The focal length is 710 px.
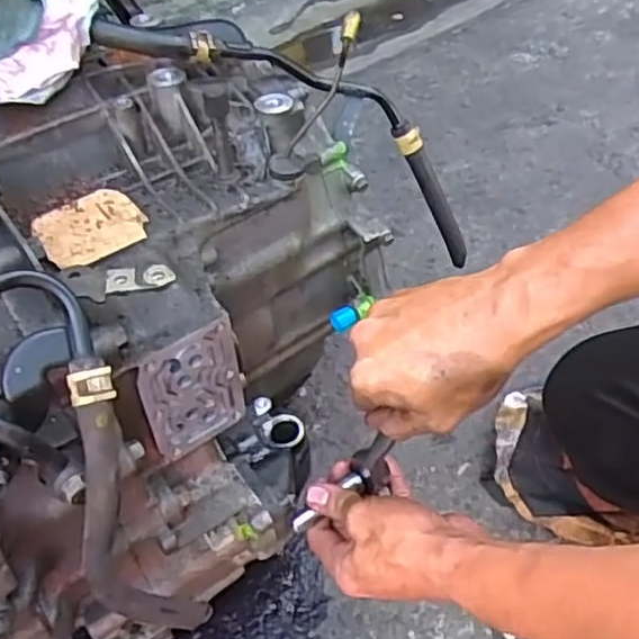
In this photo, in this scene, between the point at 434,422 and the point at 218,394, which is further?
the point at 218,394

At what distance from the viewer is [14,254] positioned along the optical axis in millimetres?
380

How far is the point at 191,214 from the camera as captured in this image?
1.521 feet

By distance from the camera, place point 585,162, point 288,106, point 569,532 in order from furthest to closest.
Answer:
point 585,162 > point 569,532 > point 288,106

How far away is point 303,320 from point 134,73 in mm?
228

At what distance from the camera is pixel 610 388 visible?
56.5 centimetres

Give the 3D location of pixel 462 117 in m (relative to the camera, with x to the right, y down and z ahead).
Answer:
(0.224, -0.316, 1.109)

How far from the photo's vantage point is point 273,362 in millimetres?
581

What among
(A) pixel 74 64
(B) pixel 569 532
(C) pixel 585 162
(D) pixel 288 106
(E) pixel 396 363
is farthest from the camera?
(C) pixel 585 162

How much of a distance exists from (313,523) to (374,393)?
167 millimetres

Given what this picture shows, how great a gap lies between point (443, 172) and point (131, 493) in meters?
0.72

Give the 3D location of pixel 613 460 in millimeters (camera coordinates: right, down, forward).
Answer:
(231, 110, 572)

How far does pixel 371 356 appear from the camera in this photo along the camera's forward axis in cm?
40.4

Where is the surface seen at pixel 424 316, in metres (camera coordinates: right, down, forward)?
(0.058, -0.002, 0.398)

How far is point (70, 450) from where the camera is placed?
37.2 centimetres

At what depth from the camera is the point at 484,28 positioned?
135.1cm

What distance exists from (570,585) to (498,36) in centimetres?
118.7

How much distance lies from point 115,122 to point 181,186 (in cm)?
6.1

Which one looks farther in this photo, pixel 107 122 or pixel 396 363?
pixel 107 122

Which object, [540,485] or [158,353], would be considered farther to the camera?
[540,485]

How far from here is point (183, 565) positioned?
51.0cm

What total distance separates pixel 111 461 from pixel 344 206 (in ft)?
0.93

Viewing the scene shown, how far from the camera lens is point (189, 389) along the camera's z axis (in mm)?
443
